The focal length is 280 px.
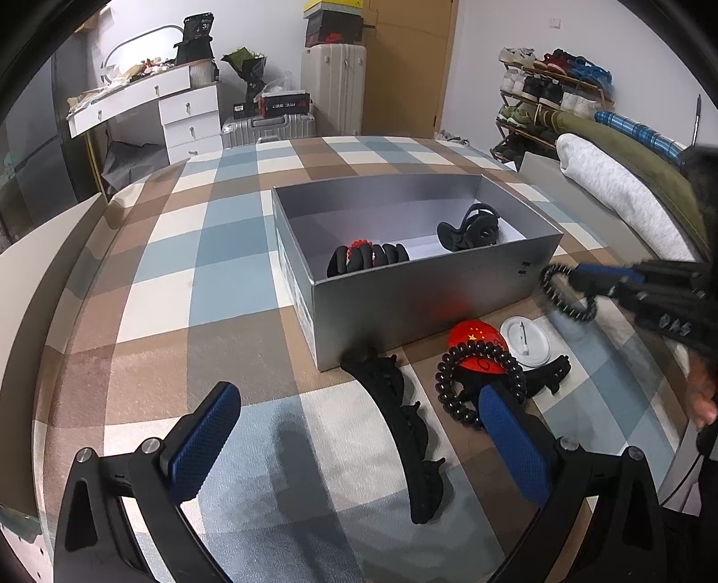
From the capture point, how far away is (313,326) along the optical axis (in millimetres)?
121

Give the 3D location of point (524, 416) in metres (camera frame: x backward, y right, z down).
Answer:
(-0.076, 0.056, 0.041)

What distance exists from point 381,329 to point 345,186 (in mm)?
103

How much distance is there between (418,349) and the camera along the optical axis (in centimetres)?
16.2

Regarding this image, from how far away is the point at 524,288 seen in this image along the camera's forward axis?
186 mm

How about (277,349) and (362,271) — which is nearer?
(362,271)

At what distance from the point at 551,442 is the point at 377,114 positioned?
2.348 metres

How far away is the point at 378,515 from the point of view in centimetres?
9.5

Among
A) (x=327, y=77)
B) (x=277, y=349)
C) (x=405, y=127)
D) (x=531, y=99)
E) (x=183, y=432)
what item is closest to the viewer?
(x=183, y=432)

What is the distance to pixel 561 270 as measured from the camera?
16.9cm

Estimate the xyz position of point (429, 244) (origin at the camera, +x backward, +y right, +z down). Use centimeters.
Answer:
(-23.4, 6.0, -4.0)

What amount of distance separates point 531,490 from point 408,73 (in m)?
2.457

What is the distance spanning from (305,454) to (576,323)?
22.9 cm

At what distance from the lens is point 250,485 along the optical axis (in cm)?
9.9

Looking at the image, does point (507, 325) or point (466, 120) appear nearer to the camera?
point (507, 325)

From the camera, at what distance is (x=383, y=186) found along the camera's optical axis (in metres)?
0.195

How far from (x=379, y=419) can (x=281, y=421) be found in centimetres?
4.9

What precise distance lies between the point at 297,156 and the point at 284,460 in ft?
1.349

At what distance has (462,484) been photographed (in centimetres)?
10.5

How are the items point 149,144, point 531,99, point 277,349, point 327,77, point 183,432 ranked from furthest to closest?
point 149,144
point 327,77
point 531,99
point 277,349
point 183,432

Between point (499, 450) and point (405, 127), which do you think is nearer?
point (499, 450)

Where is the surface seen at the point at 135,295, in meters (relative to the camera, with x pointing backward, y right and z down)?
(-0.174, -0.179, 0.000)

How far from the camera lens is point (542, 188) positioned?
0.422 metres
